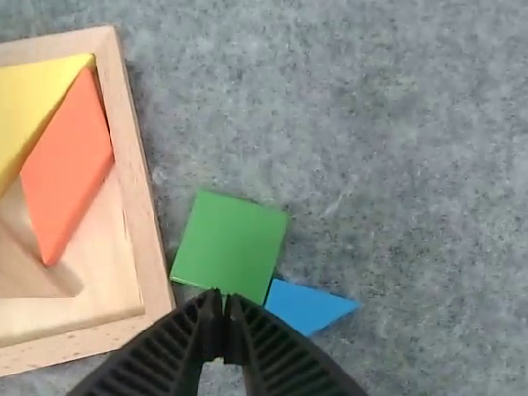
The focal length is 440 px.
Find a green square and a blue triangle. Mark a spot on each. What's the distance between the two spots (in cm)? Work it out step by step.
Green square: pixel (229, 247), depth ≈ 16.2 cm
Blue triangle: pixel (308, 304), depth ≈ 16.1 cm
Difference across the image ≈ 3.6 cm
Depth difference = 16.2 − 16.1 = 0.1 cm
Distance = √(difference across the image² + depth difference²) = √(3.6² + 0.1²) = 3.6 cm
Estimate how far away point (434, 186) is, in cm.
17.9
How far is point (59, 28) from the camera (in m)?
0.18
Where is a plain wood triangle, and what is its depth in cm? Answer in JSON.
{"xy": [23, 277], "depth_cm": 16.1}
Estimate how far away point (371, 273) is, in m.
0.17
